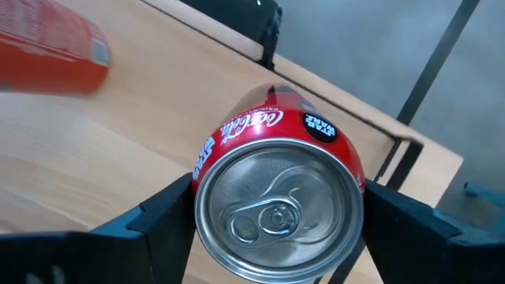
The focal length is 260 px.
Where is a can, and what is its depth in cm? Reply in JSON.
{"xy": [278, 182], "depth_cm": 8.2}
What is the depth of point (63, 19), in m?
0.158
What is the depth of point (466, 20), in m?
1.114
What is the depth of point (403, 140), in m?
0.216
